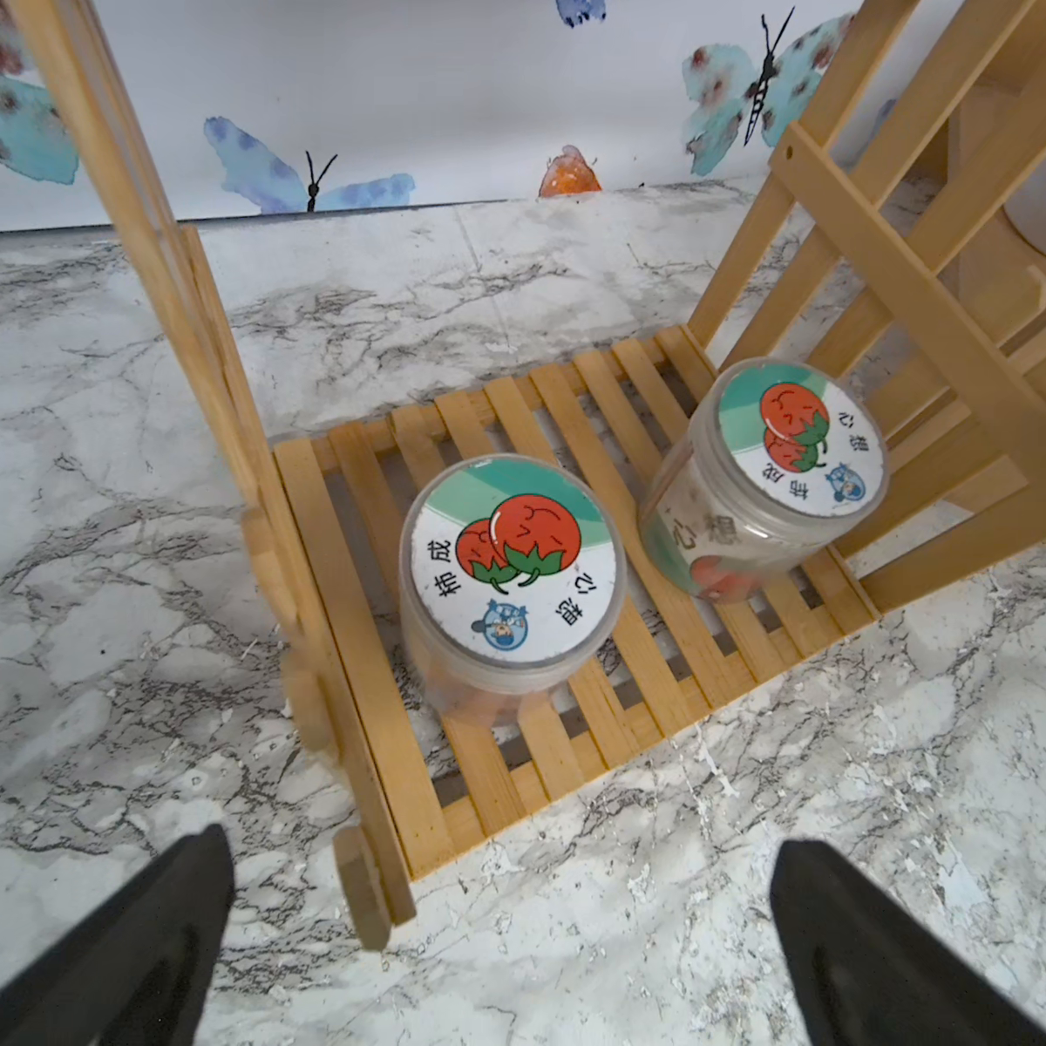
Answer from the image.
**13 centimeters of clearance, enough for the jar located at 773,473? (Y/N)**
Y

